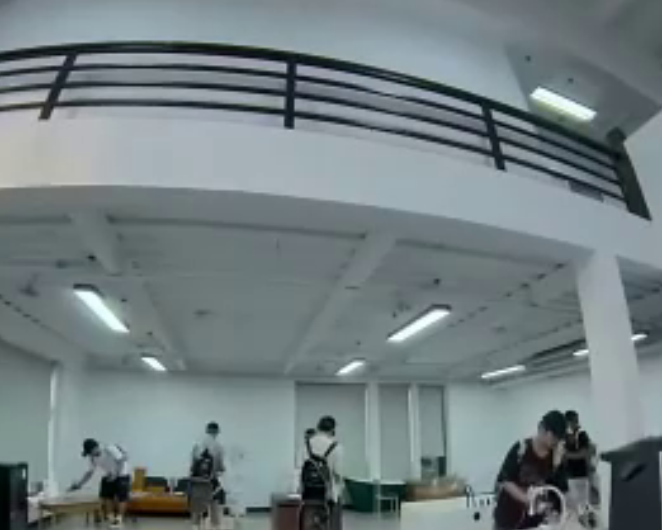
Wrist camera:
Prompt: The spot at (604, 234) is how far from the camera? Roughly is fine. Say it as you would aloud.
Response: two hundred forty-five centimetres

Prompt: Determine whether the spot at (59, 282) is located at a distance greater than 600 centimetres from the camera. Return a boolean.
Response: false

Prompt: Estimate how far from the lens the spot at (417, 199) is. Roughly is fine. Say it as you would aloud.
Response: two hundred ten centimetres

